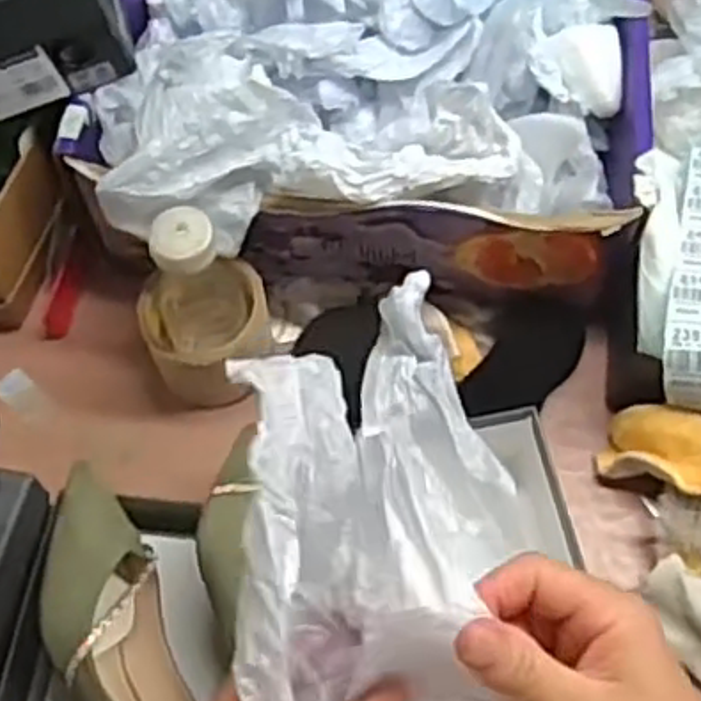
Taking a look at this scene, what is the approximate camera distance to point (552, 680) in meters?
0.356

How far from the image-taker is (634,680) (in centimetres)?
36.0

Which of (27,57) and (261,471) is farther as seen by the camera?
(27,57)

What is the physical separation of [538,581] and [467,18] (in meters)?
0.457

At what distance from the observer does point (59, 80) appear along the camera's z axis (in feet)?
2.254

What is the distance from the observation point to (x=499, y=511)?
62.2 centimetres

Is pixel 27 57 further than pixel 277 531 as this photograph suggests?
Yes

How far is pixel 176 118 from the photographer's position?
620mm

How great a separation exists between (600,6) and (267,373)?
18.42 inches

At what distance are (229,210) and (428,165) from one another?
0.444ft

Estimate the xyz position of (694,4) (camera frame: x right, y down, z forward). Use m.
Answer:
(0.278, -0.279, 0.797)

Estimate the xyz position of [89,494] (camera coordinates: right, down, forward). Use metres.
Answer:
(-0.169, 0.092, 0.672)

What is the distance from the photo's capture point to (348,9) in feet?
2.500

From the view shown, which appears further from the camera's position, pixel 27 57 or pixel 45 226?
pixel 45 226

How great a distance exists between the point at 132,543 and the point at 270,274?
21.9 centimetres

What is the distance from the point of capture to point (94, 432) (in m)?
0.741

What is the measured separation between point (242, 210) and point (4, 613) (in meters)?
0.287

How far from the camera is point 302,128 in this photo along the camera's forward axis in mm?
662

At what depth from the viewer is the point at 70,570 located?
63.3cm

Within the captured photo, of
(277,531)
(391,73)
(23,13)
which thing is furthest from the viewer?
(391,73)

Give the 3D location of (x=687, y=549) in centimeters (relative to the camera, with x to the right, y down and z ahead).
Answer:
(22.5, 13.2, 67.7)

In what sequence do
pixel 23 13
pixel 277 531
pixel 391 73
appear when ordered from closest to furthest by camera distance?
pixel 277 531 → pixel 23 13 → pixel 391 73

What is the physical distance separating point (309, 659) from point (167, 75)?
387 mm
